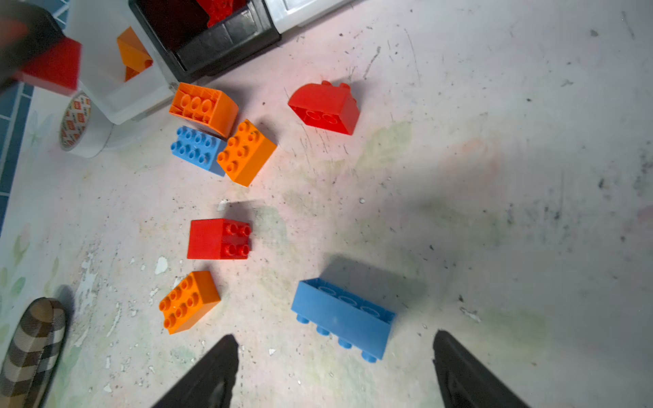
Q1. camera to the point at column 570, row 371 distance pls
(in millimetres)
A1. approx. 121 mm

Q2. From where this photo was taken, how far away is the point at column 177, row 297 in millimetres?
A2. approx. 208 mm

Q3. closer to camera: the point at column 95, row 169 or the point at column 313, row 344?
A3. the point at column 313, row 344

Q4. Distance of the point at column 589, row 15 from the lens in millimetres?
A4. approx. 144 mm

Q5. Give me the range from the camera to the point at column 397, row 120. (in millimetres)
A5. approx. 180 mm

Q6. depth from camera for the point at column 408, row 161
(in millimetres)
A6. approx. 172 mm

